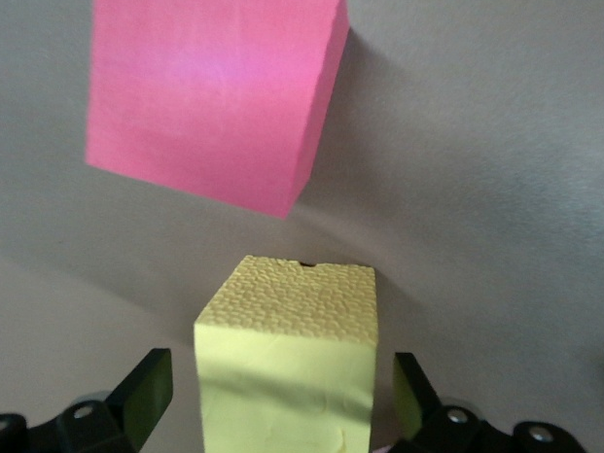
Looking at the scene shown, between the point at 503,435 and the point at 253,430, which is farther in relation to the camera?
the point at 253,430

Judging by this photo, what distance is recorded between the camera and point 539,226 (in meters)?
0.153

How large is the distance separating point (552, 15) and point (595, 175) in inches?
2.43

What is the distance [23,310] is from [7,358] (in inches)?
1.49

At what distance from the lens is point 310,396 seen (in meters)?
0.120

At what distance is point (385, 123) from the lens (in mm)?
149

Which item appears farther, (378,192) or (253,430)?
(378,192)

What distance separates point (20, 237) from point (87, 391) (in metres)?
0.096

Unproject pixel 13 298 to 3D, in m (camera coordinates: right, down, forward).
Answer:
(-0.156, 0.039, 0.204)

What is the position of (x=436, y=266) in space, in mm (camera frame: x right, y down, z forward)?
(59, 18, 165)

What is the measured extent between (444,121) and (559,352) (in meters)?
0.119

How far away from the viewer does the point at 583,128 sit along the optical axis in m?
0.140

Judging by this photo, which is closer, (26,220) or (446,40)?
(446,40)

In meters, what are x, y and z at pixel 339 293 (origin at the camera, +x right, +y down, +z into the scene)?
(0.015, 0.026, 0.145)

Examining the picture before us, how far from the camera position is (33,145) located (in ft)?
0.569

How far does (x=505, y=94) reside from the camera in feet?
0.459

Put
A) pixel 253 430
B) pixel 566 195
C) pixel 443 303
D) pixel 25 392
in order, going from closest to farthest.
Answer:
pixel 253 430
pixel 566 195
pixel 443 303
pixel 25 392

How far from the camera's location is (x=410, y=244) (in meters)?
0.163

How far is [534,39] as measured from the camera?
0.436 feet

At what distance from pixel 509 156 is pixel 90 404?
167 mm

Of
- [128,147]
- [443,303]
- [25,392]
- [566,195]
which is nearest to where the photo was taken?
[128,147]

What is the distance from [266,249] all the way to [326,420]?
78mm

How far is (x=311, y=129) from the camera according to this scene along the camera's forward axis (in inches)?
4.34
